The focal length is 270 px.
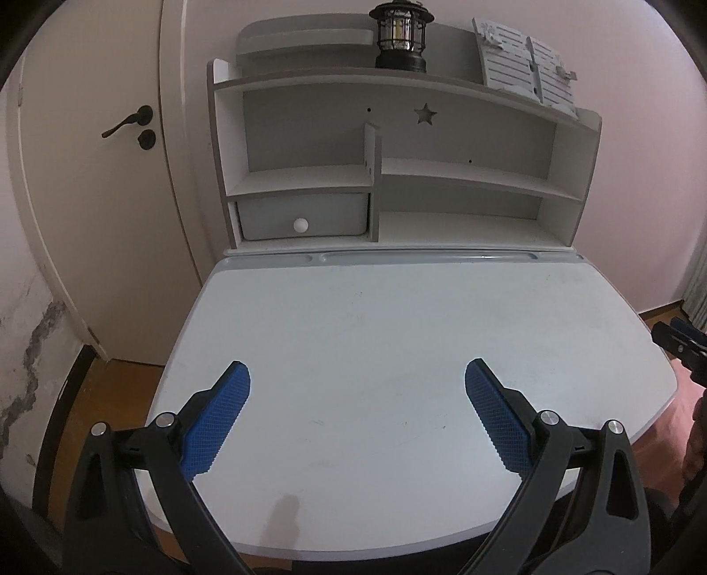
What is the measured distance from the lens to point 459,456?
192 mm

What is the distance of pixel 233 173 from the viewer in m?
0.421

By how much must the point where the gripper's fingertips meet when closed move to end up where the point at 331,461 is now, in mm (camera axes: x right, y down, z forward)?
(-19, 111, 63)

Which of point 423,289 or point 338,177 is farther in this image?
point 338,177

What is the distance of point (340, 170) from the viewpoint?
1.592 ft

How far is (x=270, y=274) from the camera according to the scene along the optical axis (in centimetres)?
40.1

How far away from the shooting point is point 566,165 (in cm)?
45.7

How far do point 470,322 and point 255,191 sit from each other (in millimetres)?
385

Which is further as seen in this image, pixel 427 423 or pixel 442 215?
pixel 442 215

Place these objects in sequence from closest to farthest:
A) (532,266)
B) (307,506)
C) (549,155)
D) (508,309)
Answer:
(307,506)
(508,309)
(532,266)
(549,155)

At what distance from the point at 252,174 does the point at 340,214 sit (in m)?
0.209

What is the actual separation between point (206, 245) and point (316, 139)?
1.282ft

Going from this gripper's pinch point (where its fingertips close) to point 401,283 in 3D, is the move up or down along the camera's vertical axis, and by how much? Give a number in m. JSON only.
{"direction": "up", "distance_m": 0.040}

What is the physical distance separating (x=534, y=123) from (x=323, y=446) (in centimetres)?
74.4

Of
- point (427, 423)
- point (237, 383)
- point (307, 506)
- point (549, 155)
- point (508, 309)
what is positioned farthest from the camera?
point (549, 155)

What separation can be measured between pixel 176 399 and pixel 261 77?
432 mm

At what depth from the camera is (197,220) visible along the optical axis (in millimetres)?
587

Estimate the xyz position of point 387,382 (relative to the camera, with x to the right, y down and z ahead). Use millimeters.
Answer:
(33, 95, 258)

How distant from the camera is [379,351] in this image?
0.290 m

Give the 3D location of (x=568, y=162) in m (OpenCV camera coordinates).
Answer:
(0.513, -0.298, 0.449)

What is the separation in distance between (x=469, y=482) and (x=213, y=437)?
209mm

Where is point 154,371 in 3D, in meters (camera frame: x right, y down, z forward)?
(-0.902, 0.380, 0.937)

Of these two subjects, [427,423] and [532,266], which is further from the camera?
[532,266]

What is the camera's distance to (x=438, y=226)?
0.538 m

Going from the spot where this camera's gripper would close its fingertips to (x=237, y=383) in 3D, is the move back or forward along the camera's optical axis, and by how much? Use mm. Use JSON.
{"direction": "back", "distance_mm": 36}

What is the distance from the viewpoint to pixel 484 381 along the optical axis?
92 millimetres

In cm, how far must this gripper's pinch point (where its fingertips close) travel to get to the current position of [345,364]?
15.3
